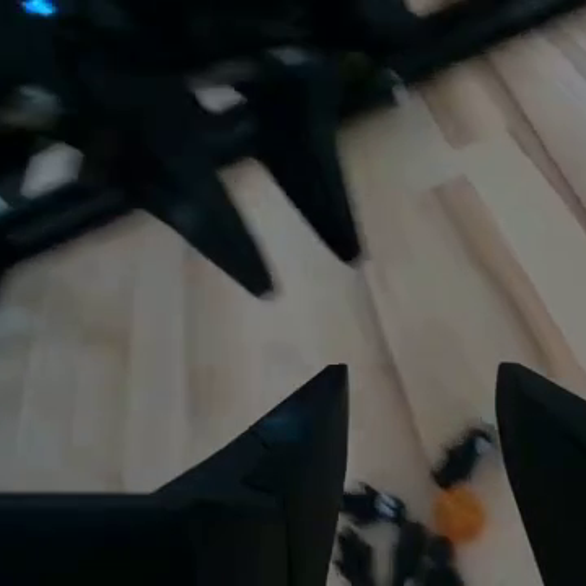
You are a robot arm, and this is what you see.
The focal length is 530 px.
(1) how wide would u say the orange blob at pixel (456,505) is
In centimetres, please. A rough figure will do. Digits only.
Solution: 2
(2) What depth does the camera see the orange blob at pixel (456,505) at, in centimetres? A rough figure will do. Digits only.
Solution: 25
